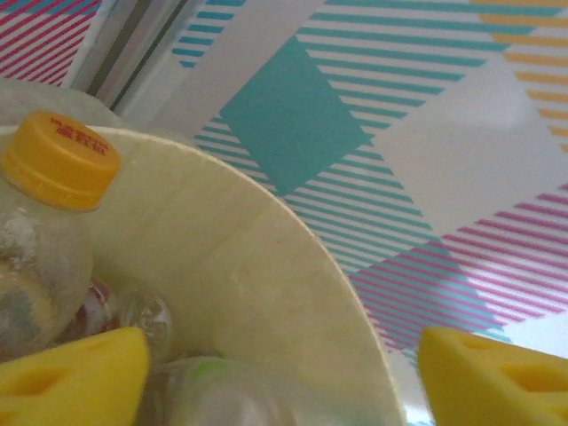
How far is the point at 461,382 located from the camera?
73 mm

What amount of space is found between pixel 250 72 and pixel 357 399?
9.09 inches

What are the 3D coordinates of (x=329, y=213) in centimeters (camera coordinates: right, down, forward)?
(4.1, -0.1, 28.1)

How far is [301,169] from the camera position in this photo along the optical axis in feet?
0.900

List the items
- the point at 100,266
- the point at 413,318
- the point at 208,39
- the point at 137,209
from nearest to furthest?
the point at 137,209 < the point at 100,266 < the point at 208,39 < the point at 413,318

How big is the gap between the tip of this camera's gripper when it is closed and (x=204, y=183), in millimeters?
115

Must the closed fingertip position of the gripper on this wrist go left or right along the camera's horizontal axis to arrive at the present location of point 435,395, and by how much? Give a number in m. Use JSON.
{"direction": "right", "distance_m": 0.038}

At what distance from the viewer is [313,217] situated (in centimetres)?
28.9

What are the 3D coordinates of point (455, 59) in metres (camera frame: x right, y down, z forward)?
(0.103, -0.090, 0.201)

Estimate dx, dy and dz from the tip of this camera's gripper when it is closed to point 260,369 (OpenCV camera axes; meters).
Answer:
(-0.014, 0.078, 0.159)

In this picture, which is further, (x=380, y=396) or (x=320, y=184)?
(x=320, y=184)

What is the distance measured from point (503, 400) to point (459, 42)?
0.653 feet

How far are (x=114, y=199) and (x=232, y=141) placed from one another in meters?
0.133

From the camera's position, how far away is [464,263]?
0.253m

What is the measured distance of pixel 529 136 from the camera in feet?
0.665

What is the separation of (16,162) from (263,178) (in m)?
0.203

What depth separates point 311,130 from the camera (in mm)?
257

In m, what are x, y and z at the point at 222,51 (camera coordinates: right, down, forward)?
(-0.042, -0.121, 0.257)

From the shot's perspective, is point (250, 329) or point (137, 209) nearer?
point (137, 209)

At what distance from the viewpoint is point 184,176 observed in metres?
0.180

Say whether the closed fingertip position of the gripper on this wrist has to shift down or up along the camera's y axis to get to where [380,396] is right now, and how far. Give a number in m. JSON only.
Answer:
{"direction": "down", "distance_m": 0.070}

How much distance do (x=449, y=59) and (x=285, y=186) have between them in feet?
0.473

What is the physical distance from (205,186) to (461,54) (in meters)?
0.164

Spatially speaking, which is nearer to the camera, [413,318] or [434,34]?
[434,34]

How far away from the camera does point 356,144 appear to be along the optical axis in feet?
0.811

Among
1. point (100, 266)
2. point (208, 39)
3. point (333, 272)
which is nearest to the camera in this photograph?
point (333, 272)

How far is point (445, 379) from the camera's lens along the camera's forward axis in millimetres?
80
